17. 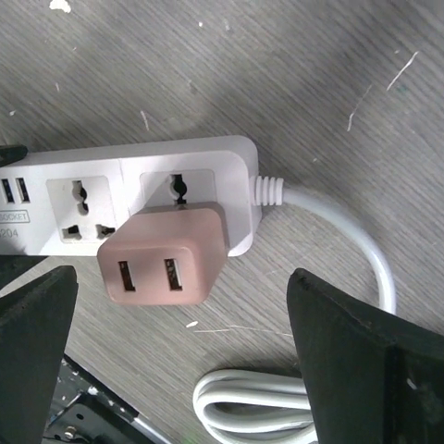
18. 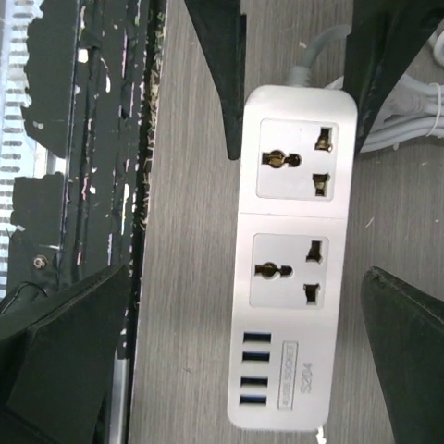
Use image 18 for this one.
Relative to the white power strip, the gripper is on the left.
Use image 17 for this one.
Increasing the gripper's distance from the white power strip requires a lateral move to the right.
